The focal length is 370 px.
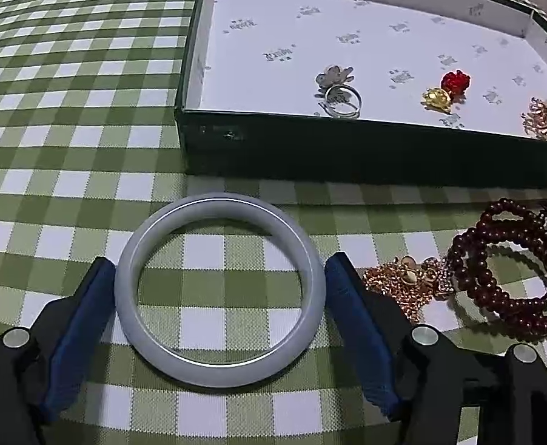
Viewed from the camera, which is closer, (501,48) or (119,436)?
(119,436)

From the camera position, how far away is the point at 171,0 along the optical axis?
238mm

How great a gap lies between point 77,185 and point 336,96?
0.134 m

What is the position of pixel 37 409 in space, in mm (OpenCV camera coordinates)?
(-45, 41, 58)

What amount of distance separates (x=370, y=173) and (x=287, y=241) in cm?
4.8

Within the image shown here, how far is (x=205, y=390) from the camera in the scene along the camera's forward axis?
0.344 ft

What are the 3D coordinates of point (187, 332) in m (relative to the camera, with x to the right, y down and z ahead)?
(-0.026, 0.036, 0.114)

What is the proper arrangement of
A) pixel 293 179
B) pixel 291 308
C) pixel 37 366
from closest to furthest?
pixel 37 366
pixel 291 308
pixel 293 179

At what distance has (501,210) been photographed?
0.142m

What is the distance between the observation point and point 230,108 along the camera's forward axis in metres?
0.170

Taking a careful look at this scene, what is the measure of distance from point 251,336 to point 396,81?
16.7 centimetres

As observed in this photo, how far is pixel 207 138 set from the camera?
0.128m

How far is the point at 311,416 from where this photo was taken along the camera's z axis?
10.5cm

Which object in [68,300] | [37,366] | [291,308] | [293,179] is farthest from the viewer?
[293,179]

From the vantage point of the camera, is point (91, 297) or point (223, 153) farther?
point (223, 153)

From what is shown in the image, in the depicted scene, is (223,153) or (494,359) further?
(223,153)

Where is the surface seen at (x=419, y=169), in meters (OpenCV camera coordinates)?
(0.063, -0.021, 0.149)

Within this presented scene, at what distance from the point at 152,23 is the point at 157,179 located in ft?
0.458

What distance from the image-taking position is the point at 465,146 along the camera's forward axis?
136 mm

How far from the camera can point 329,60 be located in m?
0.206

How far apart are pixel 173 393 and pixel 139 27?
22.0 centimetres

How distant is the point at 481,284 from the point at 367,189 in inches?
2.48

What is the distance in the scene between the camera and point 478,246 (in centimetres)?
13.5
